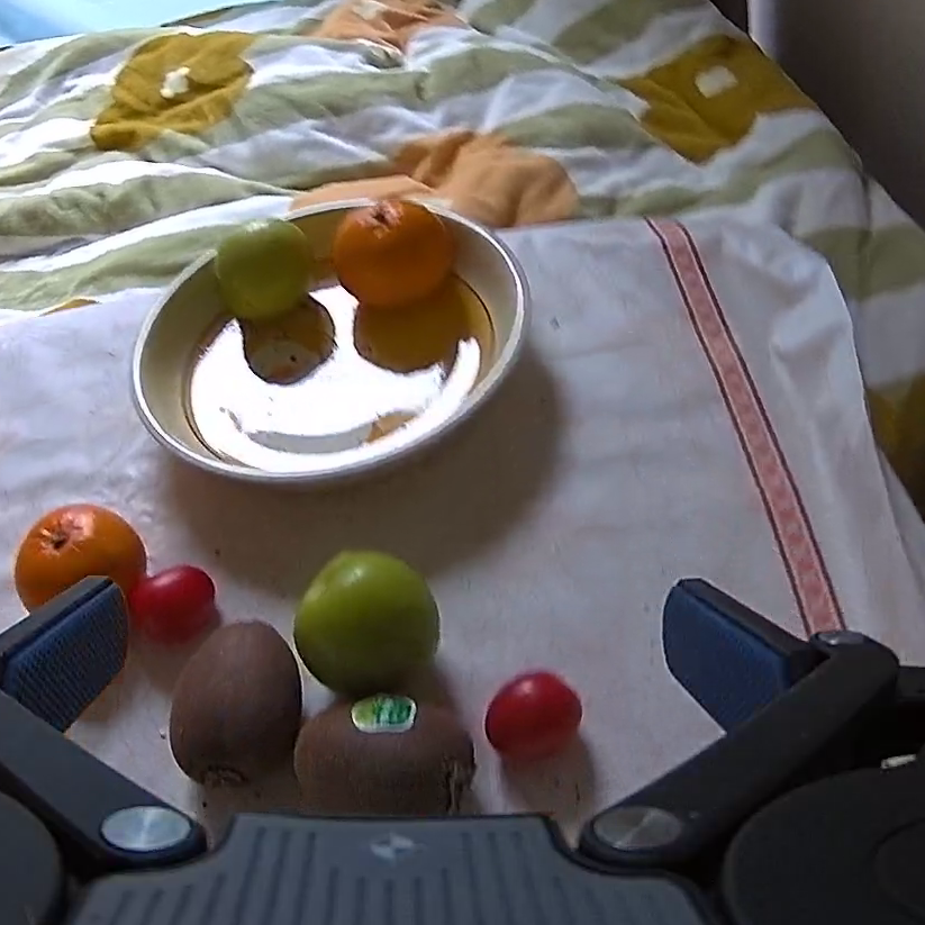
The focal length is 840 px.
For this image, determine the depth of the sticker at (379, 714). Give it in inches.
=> 10.1 inches
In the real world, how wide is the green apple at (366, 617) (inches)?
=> 2.1 inches
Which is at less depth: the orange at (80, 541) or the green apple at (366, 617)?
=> The green apple
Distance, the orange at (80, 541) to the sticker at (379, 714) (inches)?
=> 5.8 inches
